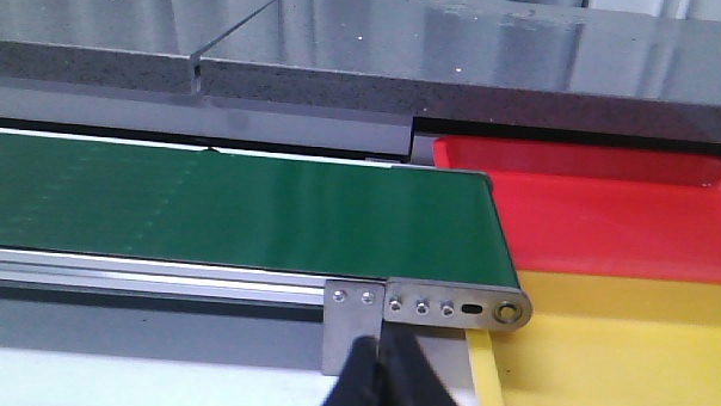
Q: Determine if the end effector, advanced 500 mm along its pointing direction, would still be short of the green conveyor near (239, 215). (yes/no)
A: No
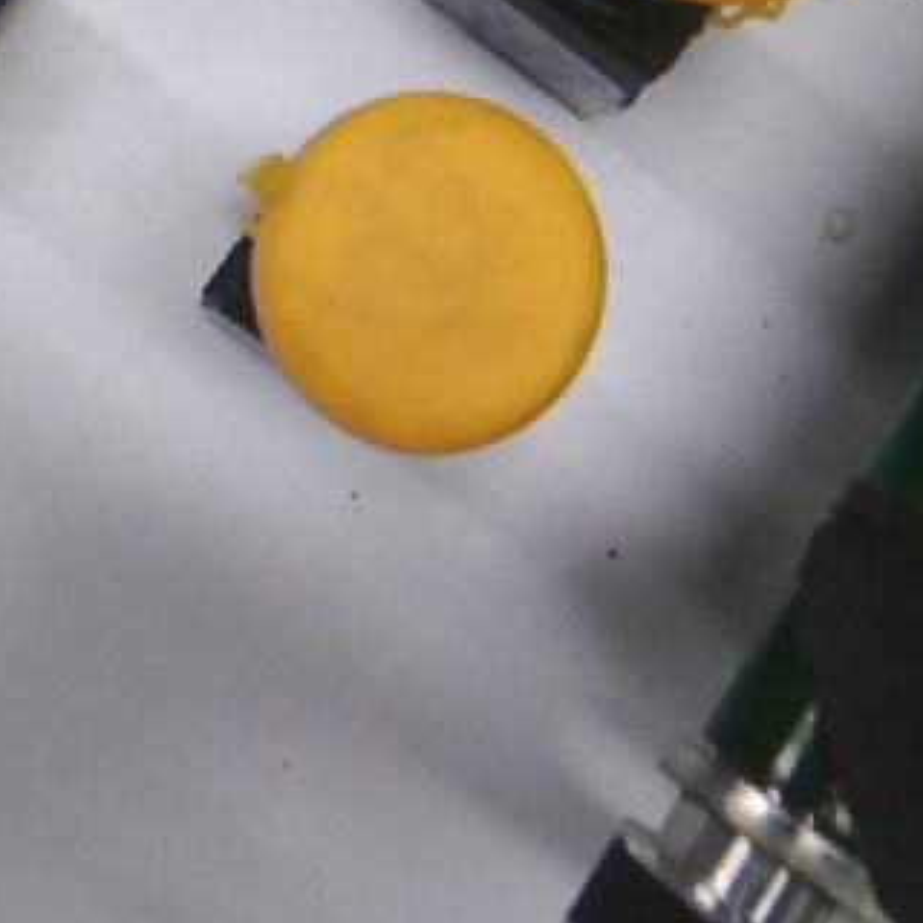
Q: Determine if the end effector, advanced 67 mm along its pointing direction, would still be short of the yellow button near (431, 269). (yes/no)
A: No
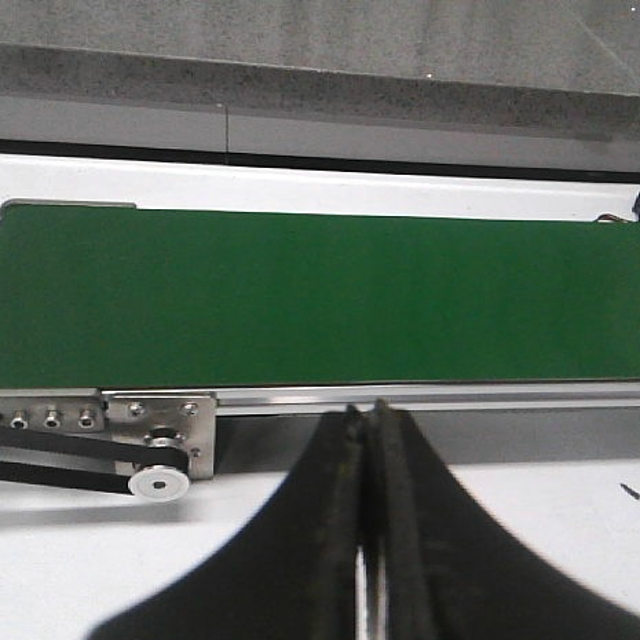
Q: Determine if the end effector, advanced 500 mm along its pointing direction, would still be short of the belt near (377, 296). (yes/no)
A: No
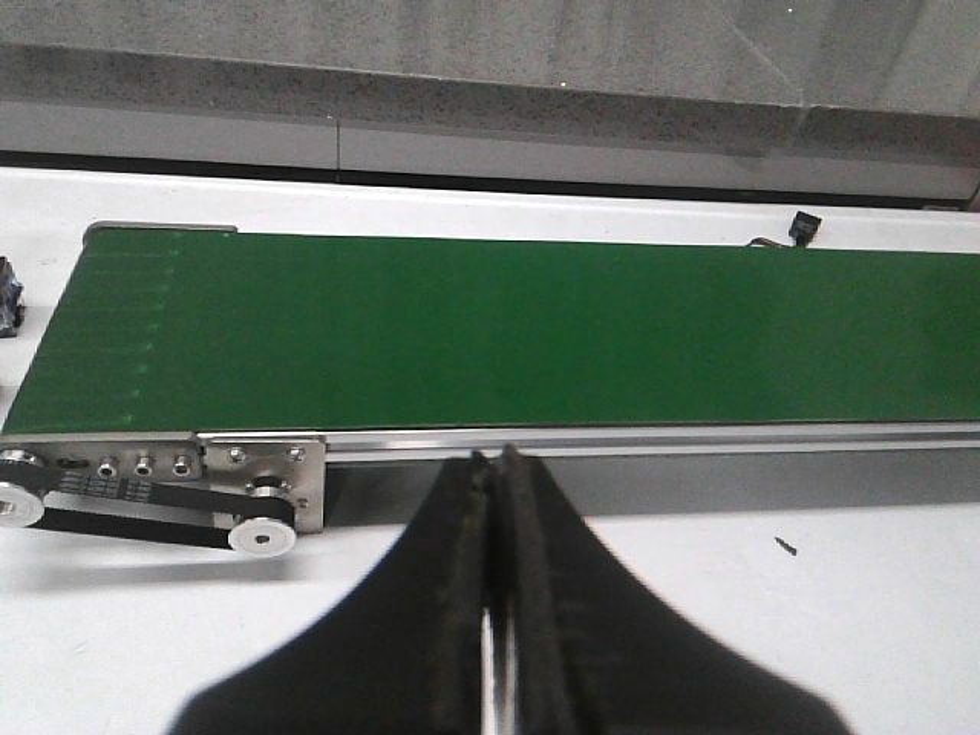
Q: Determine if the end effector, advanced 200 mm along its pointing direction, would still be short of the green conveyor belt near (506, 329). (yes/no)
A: Yes
